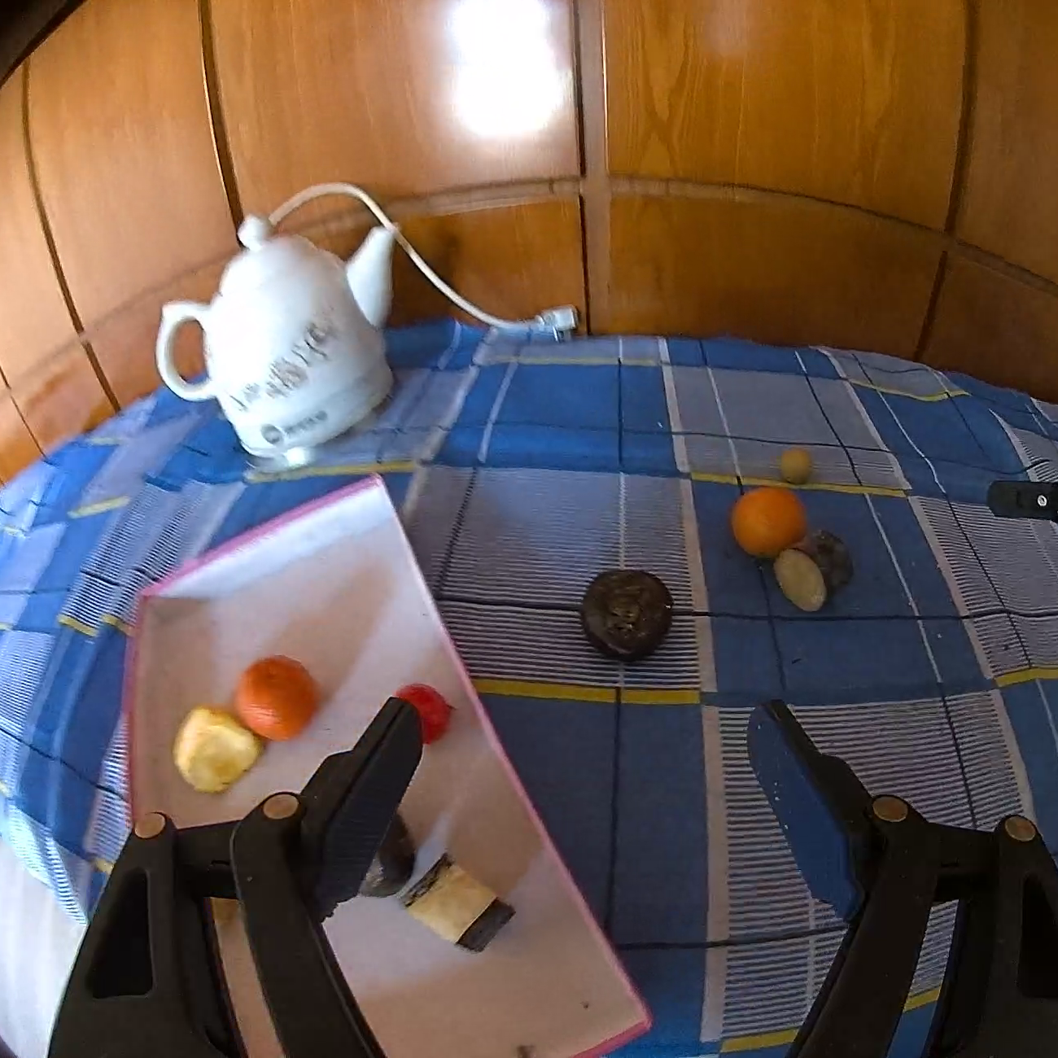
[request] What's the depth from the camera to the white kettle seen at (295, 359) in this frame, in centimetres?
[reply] The white kettle seen at (295, 359) sits about 29.0 centimetres away.
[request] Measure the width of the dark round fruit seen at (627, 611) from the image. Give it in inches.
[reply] Around 1.7 inches across.
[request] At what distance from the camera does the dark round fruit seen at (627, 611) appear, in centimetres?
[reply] Looks like 22.1 centimetres.
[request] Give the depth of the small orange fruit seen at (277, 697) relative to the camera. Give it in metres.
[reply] Somewhere near 0.181 metres.
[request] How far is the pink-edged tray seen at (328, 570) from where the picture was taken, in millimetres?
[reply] Approximately 264 millimetres.
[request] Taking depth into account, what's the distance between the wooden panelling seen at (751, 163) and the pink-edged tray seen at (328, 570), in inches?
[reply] Approximately 19.0 inches.
